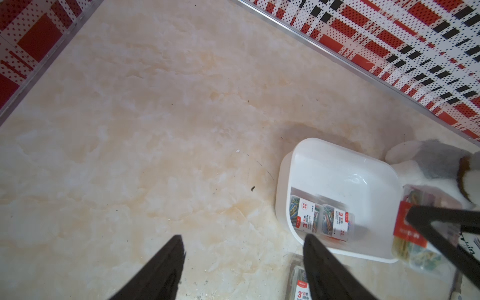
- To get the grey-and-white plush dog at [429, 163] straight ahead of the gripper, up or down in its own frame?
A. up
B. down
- B. down
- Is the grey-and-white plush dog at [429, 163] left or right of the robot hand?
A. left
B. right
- B. right
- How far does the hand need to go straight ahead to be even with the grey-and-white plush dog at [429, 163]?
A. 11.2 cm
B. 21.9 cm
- B. 21.9 cm
